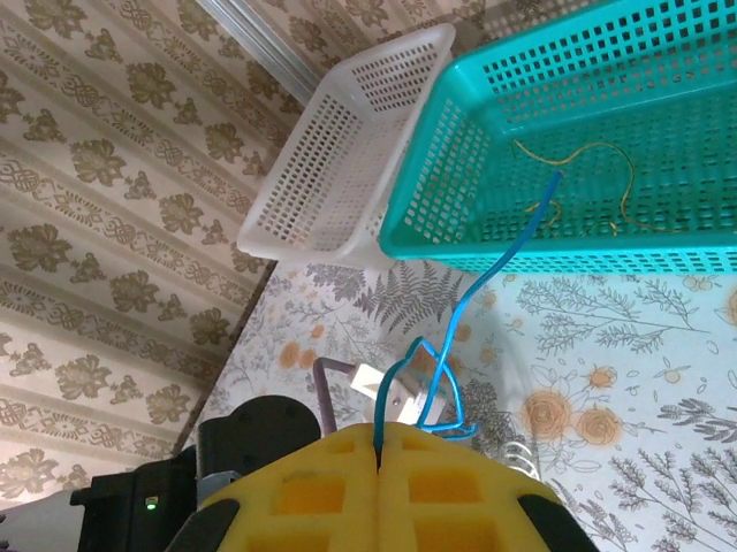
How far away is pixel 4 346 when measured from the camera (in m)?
0.58

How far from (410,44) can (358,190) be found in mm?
215

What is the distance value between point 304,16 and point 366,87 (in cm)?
14.3

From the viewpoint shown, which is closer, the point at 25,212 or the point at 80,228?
the point at 25,212

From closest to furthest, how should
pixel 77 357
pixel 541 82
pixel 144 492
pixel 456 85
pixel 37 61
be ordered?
1. pixel 144 492
2. pixel 541 82
3. pixel 456 85
4. pixel 37 61
5. pixel 77 357

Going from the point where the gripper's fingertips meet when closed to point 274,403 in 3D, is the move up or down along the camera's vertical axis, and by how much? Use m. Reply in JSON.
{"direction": "down", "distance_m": 0.042}

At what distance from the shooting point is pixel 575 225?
0.43 meters

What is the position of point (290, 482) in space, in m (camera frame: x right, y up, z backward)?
(-0.013, -0.033, -0.071)

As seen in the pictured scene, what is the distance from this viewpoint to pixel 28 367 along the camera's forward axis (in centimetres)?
59.9

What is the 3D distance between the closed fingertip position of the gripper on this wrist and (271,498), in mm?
33

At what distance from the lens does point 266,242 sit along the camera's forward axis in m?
0.67

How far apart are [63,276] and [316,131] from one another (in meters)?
0.42

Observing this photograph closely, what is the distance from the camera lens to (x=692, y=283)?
34.6 cm

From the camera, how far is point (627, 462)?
319 millimetres

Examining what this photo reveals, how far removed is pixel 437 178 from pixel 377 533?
0.46 m

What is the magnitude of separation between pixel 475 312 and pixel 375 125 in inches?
16.48

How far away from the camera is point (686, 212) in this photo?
1.214ft

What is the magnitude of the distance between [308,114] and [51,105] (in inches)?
13.60

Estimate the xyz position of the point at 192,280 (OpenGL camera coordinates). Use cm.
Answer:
(-29.5, -0.7, -74.0)

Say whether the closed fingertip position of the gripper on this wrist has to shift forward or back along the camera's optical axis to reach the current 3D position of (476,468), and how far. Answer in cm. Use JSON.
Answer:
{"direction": "back", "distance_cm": 2.2}

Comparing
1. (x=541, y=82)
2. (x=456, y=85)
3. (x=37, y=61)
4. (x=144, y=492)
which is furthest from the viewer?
(x=37, y=61)

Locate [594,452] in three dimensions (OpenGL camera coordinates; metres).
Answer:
(0.167, -0.133, -0.335)

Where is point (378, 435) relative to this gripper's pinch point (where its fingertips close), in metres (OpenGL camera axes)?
(0.000, 0.006, 0.011)

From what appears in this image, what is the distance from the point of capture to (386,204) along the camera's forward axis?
497 mm

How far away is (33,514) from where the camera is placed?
0.26 m

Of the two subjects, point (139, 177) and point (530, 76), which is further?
point (139, 177)

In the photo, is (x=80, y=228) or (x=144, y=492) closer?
(x=144, y=492)
